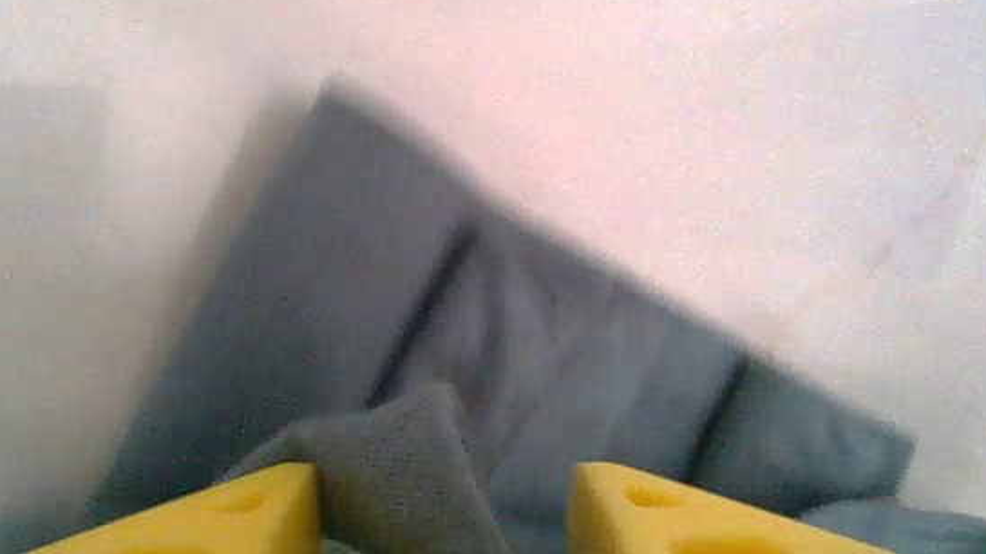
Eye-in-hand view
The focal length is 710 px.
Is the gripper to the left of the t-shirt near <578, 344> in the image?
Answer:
Yes.
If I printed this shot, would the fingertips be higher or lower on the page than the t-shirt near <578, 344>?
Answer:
Lower.
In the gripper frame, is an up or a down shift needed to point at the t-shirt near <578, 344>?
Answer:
Down.
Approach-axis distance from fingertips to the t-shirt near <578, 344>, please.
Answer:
Around 6.6cm.
